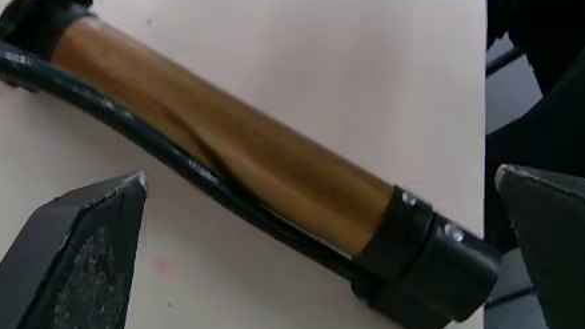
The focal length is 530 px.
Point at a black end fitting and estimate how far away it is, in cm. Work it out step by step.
Pixel: (429, 273)
Edge pixels: (372, 238), (480, 304)
Size in the image = √((480 - 372)² + (304 - 238)²) = 127 px
Actual size ≈ 4.2 cm
Depth = focal length · actual size / size in the image = 530 · 4.2 / 127 = 17.5 cm
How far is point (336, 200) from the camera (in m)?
0.174
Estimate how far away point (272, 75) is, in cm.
25.5
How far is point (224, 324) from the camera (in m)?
0.175
